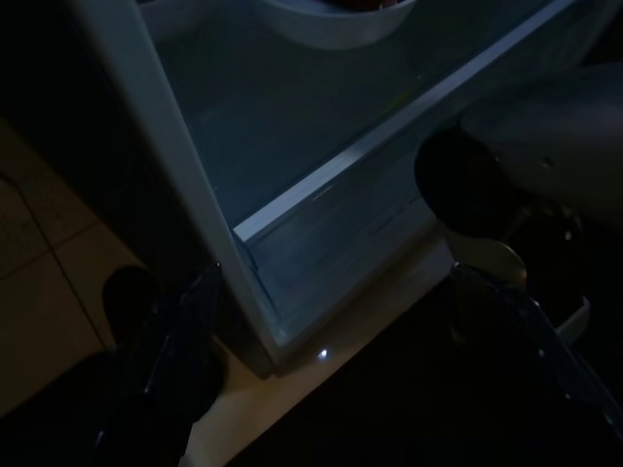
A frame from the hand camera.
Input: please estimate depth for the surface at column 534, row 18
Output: Around 38.5 cm.
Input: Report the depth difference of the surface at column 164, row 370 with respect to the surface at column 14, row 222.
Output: Around -61.6 cm.
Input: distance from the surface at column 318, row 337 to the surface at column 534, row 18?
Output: Around 48.1 cm.
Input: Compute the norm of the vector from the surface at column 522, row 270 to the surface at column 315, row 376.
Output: Around 36.4 cm.
